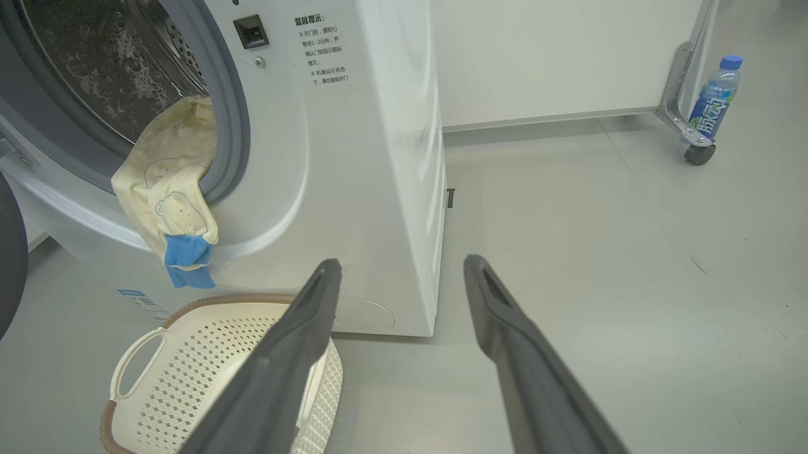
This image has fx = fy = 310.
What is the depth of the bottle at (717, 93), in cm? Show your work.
Actual span ≈ 6.6 cm
Edges: (702, 86), (731, 100)
Apparent span = √((731 − 702)² + (100 − 86)²) = 32 px
Distance from the camera = focal length × actual span ÷ apparent span = 310 × 6.6 ÷ 32 = 63.9 cm
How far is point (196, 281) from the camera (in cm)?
44.2
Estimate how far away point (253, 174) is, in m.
0.346
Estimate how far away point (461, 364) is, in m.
0.492
